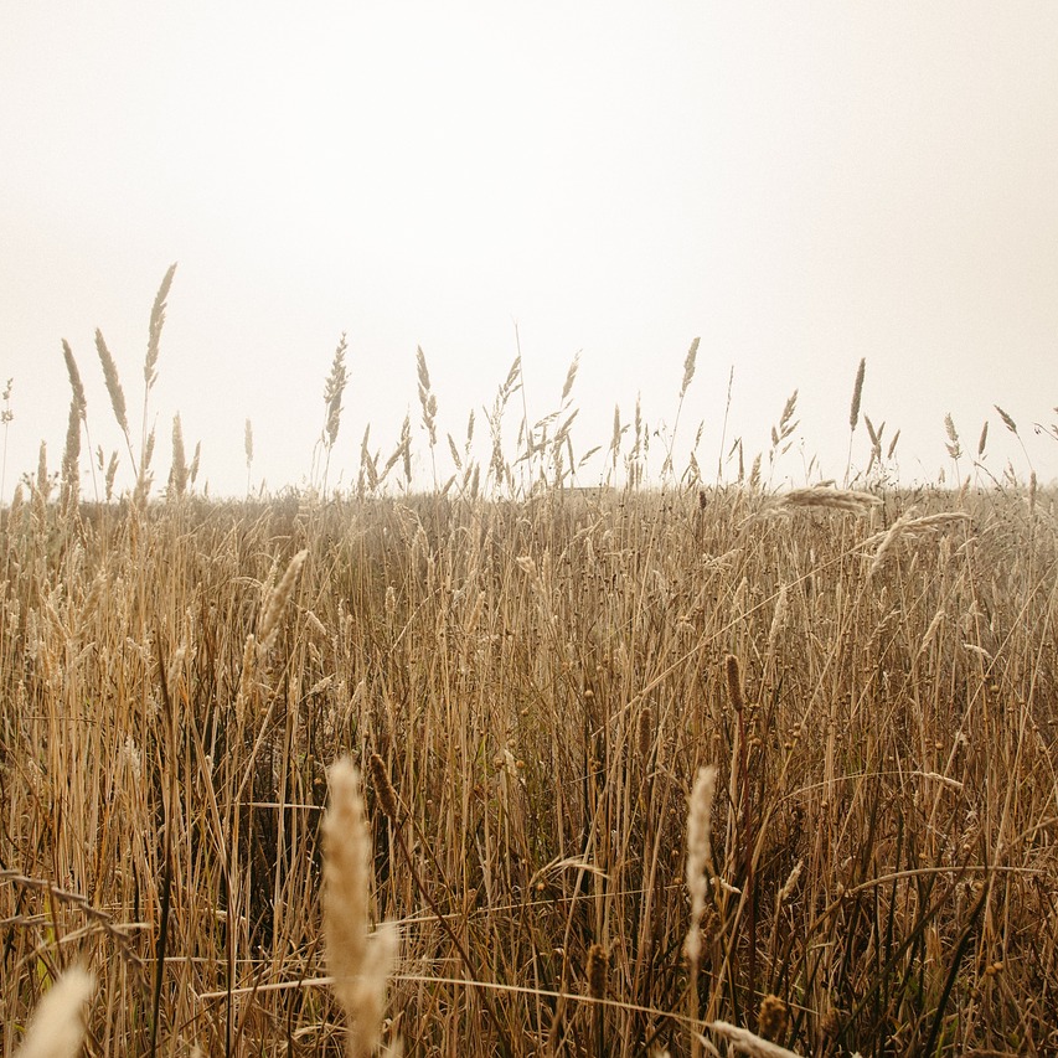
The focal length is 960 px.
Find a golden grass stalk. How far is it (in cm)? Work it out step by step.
Pixel: (698, 860)
Opposite edges: (693, 971), (706, 764)
Size in pixels = √((706 - 693)² + (971 - 764)²) = 207 px
True size ≈ 9.0 cm
Distance from the camera = focal length × true size / size in pixels = 960 × 9.0 / 207 = 41.7 cm
